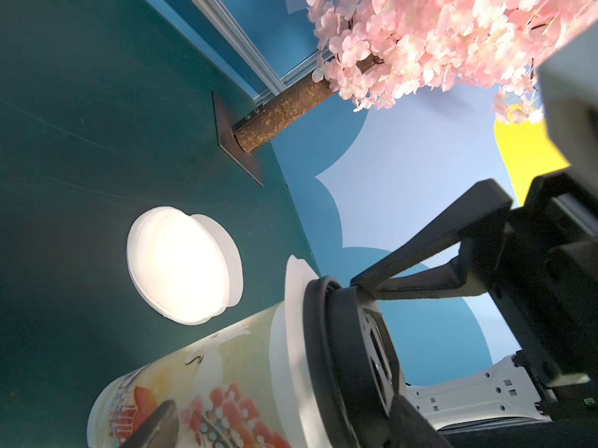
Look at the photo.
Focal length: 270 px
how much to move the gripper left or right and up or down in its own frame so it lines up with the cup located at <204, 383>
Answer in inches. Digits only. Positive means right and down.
(-1.5, 0.8)
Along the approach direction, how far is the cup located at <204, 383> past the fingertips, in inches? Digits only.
0.8
